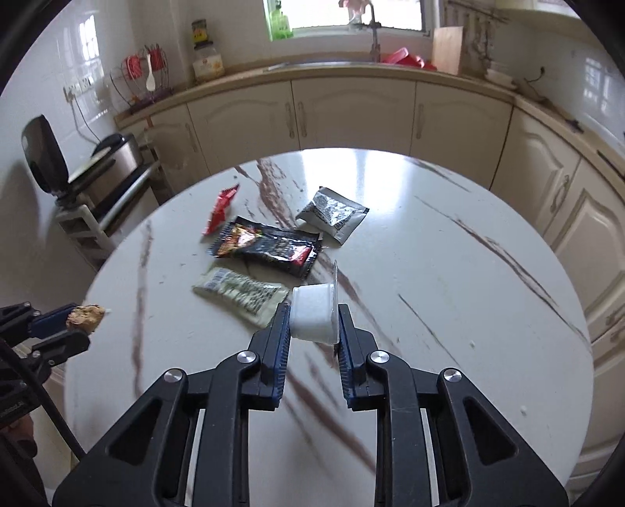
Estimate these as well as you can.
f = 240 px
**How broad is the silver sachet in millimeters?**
48

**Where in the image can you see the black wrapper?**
[269, 246]

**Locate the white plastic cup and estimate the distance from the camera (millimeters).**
[312, 318], 100 mm

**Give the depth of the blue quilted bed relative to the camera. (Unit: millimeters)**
Can't see any blue quilted bed

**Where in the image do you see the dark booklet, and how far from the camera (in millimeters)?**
Not visible

